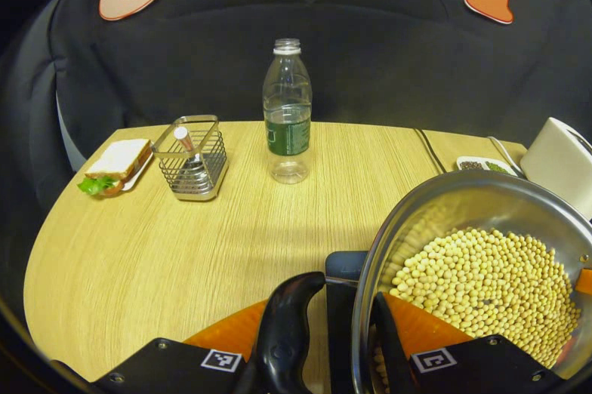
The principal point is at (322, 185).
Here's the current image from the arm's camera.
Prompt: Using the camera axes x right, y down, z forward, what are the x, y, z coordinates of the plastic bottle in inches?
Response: (-1.4, -4.9, 9.0)

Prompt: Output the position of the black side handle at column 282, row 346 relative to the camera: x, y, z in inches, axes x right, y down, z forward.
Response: (-0.7, 3.0, 3.0)

